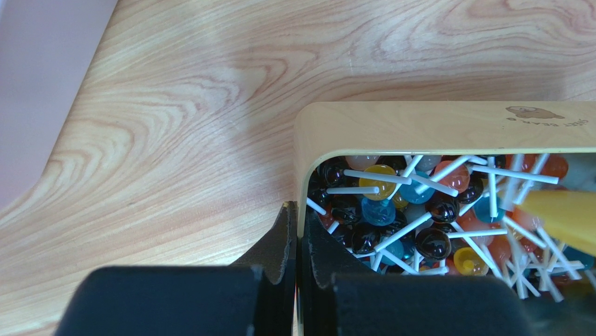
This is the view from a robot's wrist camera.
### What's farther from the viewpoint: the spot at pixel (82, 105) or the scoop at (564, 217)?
spot at pixel (82, 105)

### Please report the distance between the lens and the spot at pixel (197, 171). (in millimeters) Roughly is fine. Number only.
194

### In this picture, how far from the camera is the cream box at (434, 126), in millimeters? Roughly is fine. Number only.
124

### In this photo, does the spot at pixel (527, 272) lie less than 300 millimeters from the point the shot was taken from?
yes

